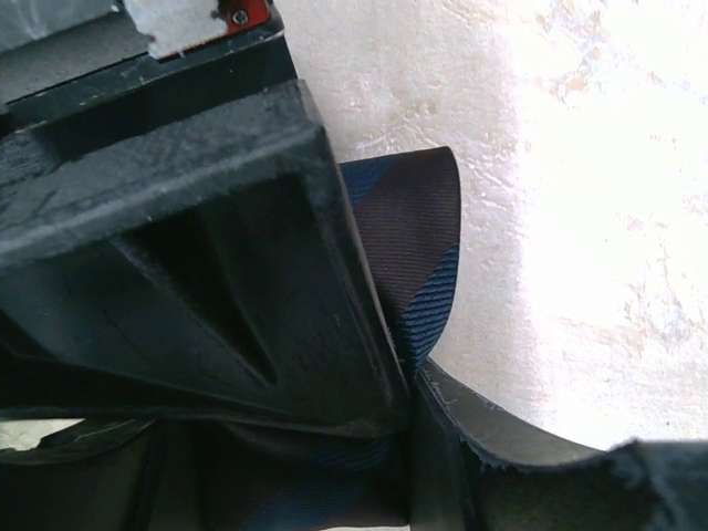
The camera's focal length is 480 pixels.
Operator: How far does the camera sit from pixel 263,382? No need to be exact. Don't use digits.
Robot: Nine centimetres.
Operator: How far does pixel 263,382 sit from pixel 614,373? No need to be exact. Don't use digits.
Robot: Twelve centimetres.
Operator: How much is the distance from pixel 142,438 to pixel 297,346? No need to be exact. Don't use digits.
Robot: Three centimetres.
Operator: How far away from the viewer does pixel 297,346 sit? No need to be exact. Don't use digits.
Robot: Eight centimetres.
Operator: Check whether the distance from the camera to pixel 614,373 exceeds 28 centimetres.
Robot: No.
